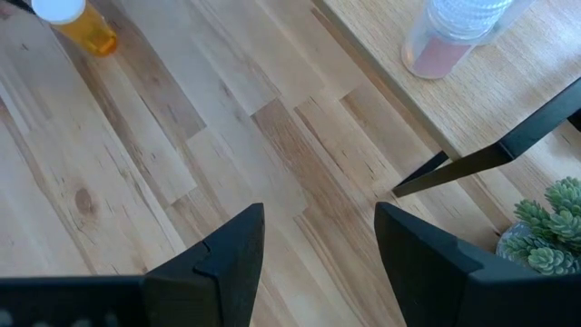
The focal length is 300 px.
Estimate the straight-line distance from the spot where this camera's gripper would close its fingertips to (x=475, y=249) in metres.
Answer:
0.051

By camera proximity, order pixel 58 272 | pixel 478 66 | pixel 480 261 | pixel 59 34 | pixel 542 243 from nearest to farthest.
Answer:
pixel 480 261
pixel 478 66
pixel 542 243
pixel 58 272
pixel 59 34

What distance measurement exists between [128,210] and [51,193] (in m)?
0.089

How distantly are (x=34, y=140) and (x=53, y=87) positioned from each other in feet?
0.210

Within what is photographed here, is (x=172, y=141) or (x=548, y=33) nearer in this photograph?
(x=548, y=33)

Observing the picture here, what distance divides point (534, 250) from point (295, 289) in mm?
201

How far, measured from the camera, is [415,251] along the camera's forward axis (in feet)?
0.255

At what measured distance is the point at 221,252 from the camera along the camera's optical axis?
0.068 m

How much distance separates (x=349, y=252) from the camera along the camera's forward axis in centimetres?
29.7

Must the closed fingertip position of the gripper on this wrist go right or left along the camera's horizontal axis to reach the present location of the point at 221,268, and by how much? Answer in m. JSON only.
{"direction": "left", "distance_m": 0.026}

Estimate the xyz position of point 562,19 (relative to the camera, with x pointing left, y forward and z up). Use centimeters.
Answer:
(-16.2, 17.9, 8.8)

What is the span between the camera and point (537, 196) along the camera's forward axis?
0.303 metres

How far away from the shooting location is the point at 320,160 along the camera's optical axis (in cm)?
31.5

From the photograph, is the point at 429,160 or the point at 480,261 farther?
the point at 429,160

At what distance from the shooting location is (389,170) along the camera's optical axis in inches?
12.27

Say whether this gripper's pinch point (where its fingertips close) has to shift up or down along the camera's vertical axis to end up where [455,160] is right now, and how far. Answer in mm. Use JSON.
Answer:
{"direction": "up", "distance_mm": 21}

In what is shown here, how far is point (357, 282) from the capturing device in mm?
291

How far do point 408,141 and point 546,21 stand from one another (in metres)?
0.155

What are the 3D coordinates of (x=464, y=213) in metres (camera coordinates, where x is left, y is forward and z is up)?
(-0.173, 0.302, -0.050)

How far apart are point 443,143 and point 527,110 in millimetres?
51

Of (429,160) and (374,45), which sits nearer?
(374,45)

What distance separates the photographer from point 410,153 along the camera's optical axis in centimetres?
31.5

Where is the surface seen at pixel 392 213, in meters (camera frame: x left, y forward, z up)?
(-0.031, 0.093, -0.016)

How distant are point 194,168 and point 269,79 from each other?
0.128 metres

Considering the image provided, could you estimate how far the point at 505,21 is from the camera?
172 mm

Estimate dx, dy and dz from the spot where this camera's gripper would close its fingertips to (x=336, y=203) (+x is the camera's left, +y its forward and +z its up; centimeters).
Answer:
(-3.1, 19.7, -2.2)

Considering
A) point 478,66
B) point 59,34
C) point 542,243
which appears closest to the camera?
point 478,66
